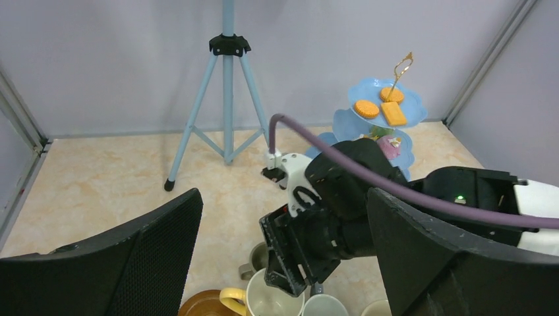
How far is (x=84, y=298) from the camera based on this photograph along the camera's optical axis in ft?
0.203

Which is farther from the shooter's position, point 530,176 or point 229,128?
point 530,176

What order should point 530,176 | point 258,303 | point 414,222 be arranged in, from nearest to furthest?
point 414,222 < point 258,303 < point 530,176

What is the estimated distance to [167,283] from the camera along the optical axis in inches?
4.07

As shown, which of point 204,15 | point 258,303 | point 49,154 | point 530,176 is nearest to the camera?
point 258,303

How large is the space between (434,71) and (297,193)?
28.25 inches

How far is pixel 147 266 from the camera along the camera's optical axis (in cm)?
8.9

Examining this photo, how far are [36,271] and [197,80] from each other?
26.94 inches

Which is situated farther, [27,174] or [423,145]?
[423,145]

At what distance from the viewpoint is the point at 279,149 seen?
0.743 meters

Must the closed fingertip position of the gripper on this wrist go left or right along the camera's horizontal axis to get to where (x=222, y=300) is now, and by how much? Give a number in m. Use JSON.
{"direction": "left", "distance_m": 0.087}

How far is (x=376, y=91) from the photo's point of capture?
589mm

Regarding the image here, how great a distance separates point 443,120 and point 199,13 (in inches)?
33.08

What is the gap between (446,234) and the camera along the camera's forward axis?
0.086 metres

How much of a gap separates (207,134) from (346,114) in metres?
0.357

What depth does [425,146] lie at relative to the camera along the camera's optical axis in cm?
83.5

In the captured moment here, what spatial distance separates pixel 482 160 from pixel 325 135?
1.679ft

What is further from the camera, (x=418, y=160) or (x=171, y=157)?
(x=418, y=160)

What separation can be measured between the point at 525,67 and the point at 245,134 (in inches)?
29.64

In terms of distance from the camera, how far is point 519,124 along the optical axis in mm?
759

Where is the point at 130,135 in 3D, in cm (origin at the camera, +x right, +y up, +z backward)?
(-39.1, 5.8, -71.8)

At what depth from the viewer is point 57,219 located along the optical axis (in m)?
0.527

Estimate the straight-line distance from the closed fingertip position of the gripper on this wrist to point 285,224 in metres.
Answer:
0.180

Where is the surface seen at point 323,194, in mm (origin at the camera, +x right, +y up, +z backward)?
(35, -33, -255)

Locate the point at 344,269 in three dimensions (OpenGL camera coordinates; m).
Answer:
(0.113, -0.210, -0.533)

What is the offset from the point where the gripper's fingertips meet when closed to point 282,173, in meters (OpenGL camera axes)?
(-0.002, 0.001, -0.188)

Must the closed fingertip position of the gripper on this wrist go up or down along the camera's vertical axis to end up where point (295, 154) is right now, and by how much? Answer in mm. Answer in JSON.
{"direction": "up", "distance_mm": 24}
